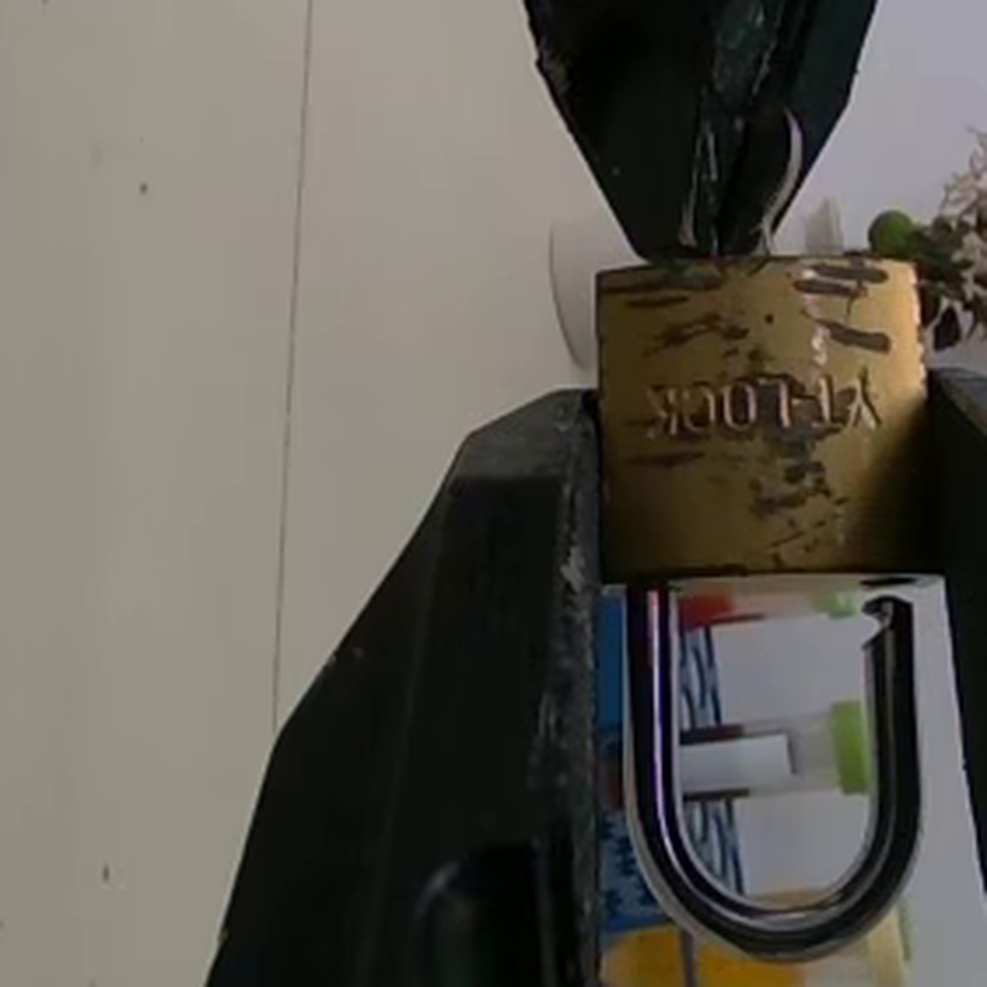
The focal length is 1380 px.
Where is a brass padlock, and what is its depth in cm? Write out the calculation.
Location: (764, 414)
Edge pixels: (600, 420), (922, 414)
Size in pixels = √((922 - 600)² + (420 - 414)²) = 322 px
Real size ≈ 2.3 cm
Depth = focal length · real size / size in pixels = 1380 · 2.3 / 322 = 9.9 cm
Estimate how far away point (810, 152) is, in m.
0.114
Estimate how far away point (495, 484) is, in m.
0.079
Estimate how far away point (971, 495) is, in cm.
9.0
